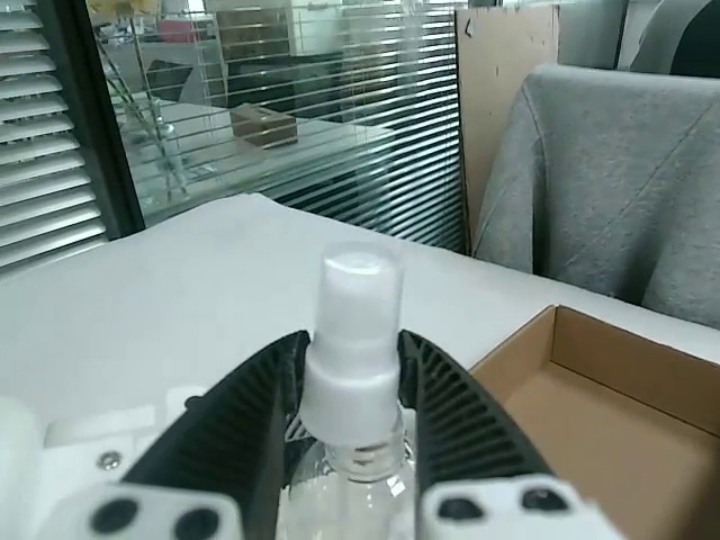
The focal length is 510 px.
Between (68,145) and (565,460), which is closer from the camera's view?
(565,460)

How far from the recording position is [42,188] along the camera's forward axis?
0.63 metres

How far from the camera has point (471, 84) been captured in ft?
4.30

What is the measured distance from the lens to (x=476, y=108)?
4.378 ft

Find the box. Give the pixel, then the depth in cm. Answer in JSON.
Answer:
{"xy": [596, 394], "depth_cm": 37.0}

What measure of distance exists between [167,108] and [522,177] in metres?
0.51

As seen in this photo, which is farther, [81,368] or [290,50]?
[290,50]

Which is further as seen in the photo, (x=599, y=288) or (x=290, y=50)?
(x=290, y=50)

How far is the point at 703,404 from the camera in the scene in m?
0.33

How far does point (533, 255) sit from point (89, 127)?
22.06 inches

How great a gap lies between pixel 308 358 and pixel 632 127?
16.62 inches

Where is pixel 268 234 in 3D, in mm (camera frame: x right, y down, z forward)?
(-112, -35, 664)

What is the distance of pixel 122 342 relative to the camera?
474mm

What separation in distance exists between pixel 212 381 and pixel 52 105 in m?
0.43

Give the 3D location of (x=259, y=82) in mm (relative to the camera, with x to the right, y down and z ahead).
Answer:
(-159, -300, 857)

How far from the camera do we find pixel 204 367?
432mm

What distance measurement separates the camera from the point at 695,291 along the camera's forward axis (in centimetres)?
44.1

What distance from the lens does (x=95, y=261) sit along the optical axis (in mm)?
630
